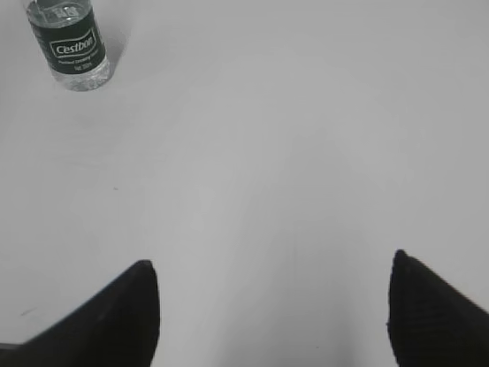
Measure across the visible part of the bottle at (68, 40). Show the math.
True size: about 5.6 cm
Edges: (41, 50), (99, 31)
Apparent size = sqrt((99 - 41)^2 + (50 - 31)^2) = 61 px
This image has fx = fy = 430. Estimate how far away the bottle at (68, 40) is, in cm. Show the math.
Depth = focal length * true size / apparent size = 430 * 5.6 / 61 = 39.5 cm
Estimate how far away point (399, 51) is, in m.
0.53
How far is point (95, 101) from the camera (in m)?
0.45
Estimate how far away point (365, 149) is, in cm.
43.8
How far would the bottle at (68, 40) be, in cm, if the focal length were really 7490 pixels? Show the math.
Depth = focal length * true size / apparent size = 7490 * 5.6 / 61 = 687.6 cm
